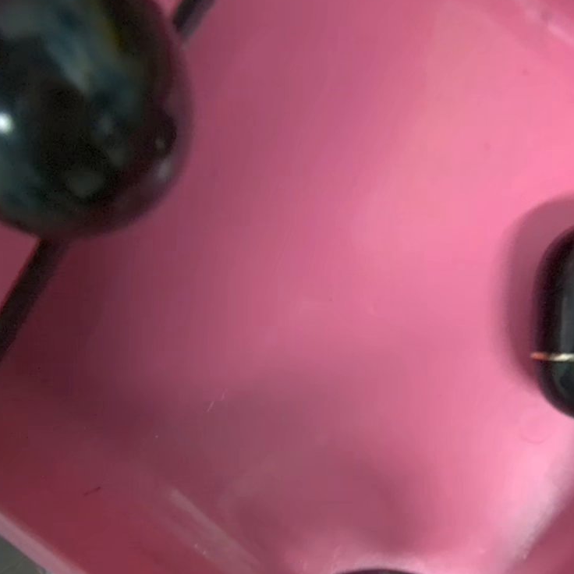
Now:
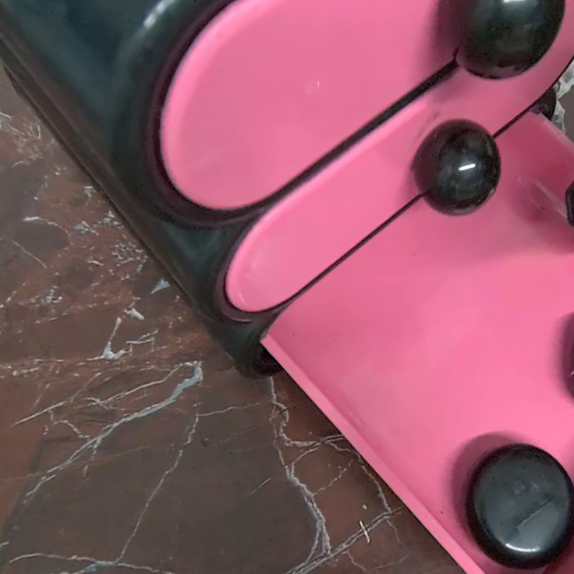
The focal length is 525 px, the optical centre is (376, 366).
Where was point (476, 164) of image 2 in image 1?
moved
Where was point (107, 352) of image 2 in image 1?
out of view
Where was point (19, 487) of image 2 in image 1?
out of view
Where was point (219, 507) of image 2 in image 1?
out of view
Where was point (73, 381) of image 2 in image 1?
out of view
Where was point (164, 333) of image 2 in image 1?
out of view
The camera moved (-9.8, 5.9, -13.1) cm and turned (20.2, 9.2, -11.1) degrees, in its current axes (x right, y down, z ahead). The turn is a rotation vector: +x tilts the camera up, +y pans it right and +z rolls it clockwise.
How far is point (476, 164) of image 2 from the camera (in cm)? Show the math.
Same point in image 1: it moved, so can't triangulate
Estimated depth ≈ 17.7 cm
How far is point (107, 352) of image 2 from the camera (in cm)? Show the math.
Same point in image 1: out of view, so can't triangulate
Estimated depth ≈ 26.0 cm
